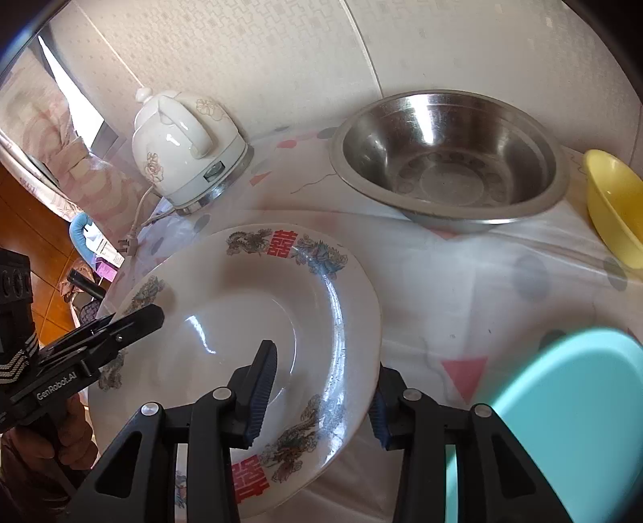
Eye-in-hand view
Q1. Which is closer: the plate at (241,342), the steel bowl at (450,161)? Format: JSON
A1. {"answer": "plate"}

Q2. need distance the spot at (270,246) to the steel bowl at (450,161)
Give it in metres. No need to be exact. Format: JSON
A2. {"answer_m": 0.17}

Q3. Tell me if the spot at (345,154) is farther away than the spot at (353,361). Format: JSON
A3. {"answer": true}

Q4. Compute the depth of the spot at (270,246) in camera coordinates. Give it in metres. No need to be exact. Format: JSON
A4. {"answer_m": 0.16}

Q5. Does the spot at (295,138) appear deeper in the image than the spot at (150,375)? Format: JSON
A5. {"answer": true}

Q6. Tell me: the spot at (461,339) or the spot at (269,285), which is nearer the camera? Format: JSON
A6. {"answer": "spot at (461,339)"}

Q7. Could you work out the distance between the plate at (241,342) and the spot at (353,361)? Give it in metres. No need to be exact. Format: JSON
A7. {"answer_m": 0.08}

